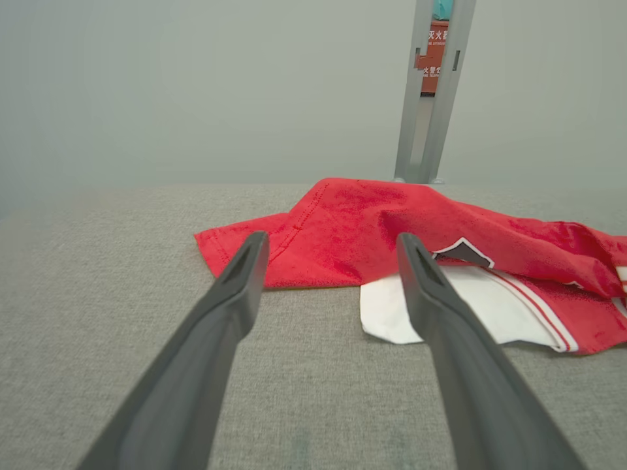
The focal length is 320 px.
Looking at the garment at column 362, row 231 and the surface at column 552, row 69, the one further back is the surface at column 552, row 69.
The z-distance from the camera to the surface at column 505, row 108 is 612 millimetres.
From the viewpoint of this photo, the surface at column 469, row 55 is 559 millimetres away.
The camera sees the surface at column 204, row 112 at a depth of 624 millimetres.
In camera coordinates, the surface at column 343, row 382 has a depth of 185 millimetres.
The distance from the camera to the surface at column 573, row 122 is 624 millimetres.
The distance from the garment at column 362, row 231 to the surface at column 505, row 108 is 572 millimetres.
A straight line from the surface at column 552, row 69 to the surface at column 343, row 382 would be 709 millimetres long.
